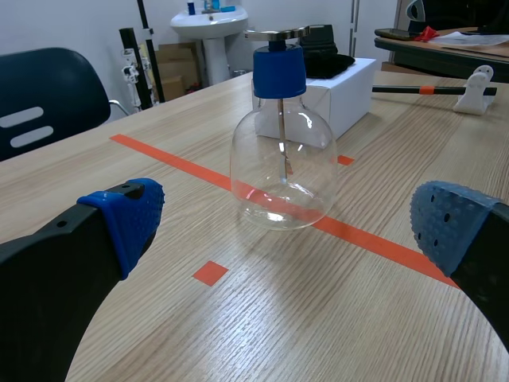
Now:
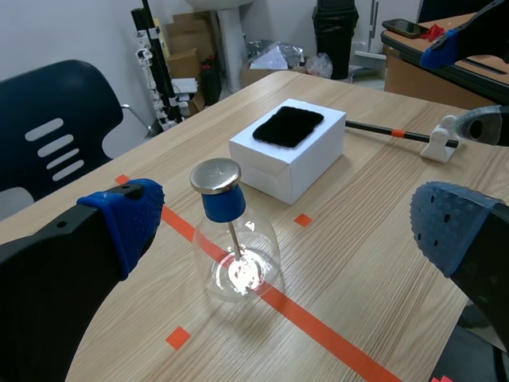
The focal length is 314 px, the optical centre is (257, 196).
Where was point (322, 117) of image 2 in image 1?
[353, 60]
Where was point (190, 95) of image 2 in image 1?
hidden
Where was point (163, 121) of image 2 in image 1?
hidden
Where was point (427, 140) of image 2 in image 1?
[462, 91]
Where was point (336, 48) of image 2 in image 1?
hidden
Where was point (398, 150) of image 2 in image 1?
[427, 107]
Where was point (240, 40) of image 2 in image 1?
[225, 70]
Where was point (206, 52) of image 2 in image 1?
[191, 80]
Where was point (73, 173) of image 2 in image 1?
hidden
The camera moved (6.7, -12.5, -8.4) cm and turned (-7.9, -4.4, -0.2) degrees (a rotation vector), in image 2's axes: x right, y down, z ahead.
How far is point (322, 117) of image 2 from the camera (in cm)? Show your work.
Match in image 1: (353, 60)
Lens distortion: small
Without the rotation = (353, 60) rotated by (7.9, 4.4, 0.2) degrees = (389, 0)
Disparity in y = 0 - 117 = -117 px
Pixels from centre = 0 - 196 = -196 px
Depth = (focal length * move down - pixels from centre * move ahead) / disparity = (314 * (-12.5) - (-196) * (-8.4)) / (-117) = (-3925 - 1646.4) / (-117) = -5571.4 / (-117) = 47.6 cm
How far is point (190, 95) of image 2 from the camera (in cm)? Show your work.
Match in image 1: hidden, so can't triangulate
Depth ≈ 217.3 cm
